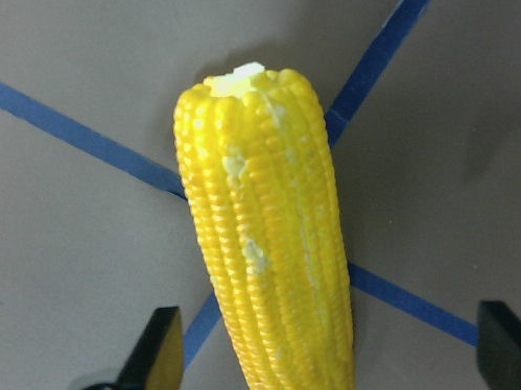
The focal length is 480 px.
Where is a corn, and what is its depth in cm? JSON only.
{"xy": [254, 155], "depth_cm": 14.7}
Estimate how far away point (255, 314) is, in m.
0.167
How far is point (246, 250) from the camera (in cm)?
15.6
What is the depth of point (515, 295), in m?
0.222
